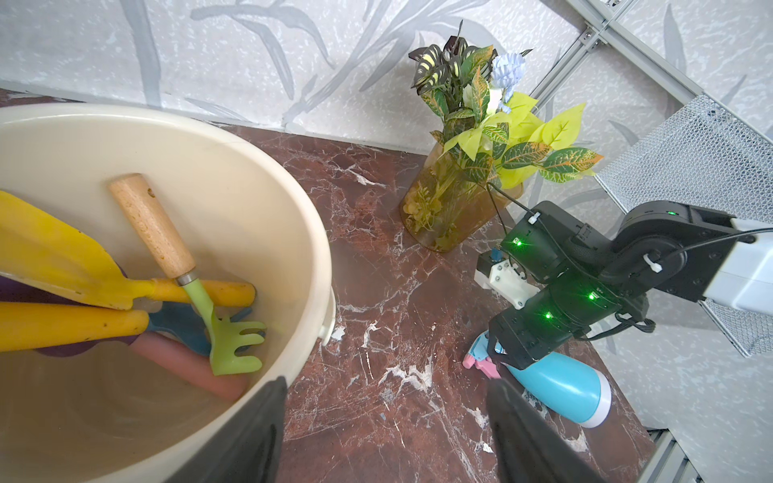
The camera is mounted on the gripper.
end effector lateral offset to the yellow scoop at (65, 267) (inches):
left 8
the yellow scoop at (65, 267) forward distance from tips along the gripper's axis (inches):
3
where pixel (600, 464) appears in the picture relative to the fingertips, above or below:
below
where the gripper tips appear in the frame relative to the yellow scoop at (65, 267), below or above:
below
